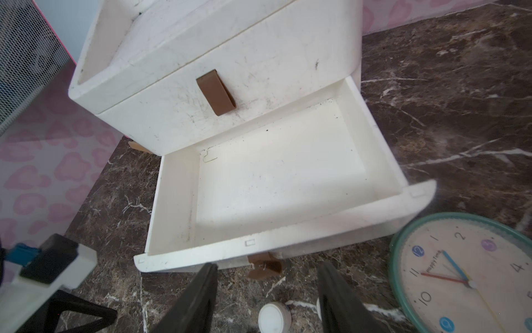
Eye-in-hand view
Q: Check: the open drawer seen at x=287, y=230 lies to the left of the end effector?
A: no
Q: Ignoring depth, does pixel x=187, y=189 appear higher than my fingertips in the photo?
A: Yes.
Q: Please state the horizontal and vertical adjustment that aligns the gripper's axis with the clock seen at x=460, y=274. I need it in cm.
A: You'd move 18.8 centimeters right and 7.7 centimeters down.
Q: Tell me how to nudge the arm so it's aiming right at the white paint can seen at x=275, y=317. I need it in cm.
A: Jog 1.2 centimeters right and 15.7 centimeters down.
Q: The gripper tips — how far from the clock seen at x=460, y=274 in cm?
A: About 21.0 centimeters straight-line.
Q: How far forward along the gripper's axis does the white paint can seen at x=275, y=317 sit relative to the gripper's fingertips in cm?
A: Still 6.0 centimeters.
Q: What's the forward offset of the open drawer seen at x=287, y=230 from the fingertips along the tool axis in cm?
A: Roughly 4.7 centimeters.
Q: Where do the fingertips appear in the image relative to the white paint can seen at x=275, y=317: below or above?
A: In the image, the fingertips are above the white paint can seen at x=275, y=317.
